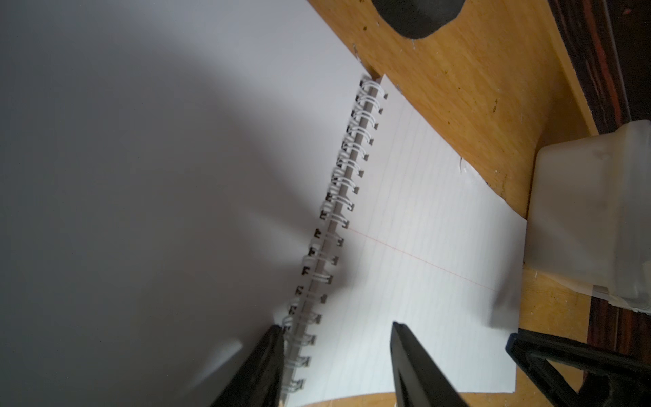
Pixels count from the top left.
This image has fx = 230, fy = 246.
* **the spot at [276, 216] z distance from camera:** 10 cm.
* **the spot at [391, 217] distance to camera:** 13 cm.
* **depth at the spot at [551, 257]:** 23 cm.
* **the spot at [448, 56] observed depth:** 17 cm.
